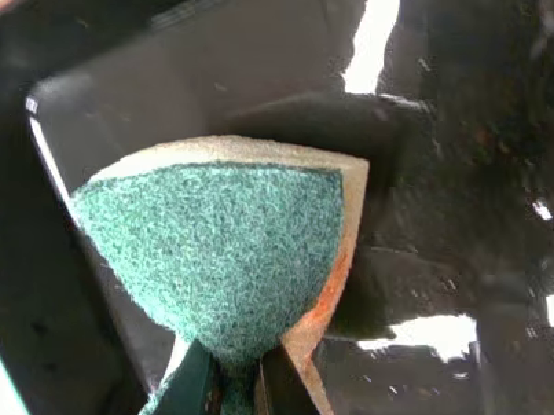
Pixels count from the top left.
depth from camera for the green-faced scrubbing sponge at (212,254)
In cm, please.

8 cm

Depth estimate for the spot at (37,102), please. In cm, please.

15 cm

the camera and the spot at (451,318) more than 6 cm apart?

Yes

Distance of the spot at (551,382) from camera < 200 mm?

Yes

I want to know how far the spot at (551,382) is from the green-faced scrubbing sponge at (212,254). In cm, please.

10 cm

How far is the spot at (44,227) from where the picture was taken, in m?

0.16 m

